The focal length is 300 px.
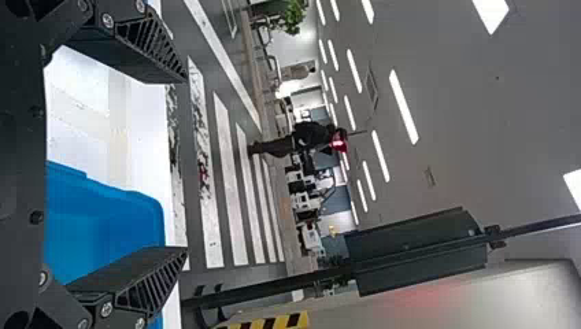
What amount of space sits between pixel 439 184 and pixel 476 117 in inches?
56.71

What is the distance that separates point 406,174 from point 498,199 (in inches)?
103.30

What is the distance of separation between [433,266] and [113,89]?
167.3 cm

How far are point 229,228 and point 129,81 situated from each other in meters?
2.92

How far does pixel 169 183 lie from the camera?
2.248 ft

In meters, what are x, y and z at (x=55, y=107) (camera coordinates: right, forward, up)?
(-0.344, 0.423, 0.080)

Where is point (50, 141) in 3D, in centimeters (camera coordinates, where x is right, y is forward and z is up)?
(-33.3, 40.1, 2.9)

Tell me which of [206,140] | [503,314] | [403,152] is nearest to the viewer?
[503,314]

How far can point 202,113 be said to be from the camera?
3312 millimetres

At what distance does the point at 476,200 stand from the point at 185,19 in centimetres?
389.6

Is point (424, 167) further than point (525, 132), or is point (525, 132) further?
point (424, 167)

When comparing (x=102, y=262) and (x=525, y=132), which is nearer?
(x=102, y=262)

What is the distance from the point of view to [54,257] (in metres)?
0.37

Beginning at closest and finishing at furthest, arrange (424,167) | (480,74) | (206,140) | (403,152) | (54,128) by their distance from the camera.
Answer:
(54,128), (480,74), (206,140), (424,167), (403,152)

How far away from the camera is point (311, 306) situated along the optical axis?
2.37 metres

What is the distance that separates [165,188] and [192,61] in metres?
3.14

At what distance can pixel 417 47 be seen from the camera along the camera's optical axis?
12.738 ft

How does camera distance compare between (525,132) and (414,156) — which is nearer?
(525,132)

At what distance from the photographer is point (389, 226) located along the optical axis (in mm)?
1714

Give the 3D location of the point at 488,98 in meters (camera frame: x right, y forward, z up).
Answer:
(1.733, 2.646, 0.584)

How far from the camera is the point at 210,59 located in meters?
4.19

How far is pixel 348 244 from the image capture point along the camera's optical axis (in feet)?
5.53

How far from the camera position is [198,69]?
352.4 centimetres
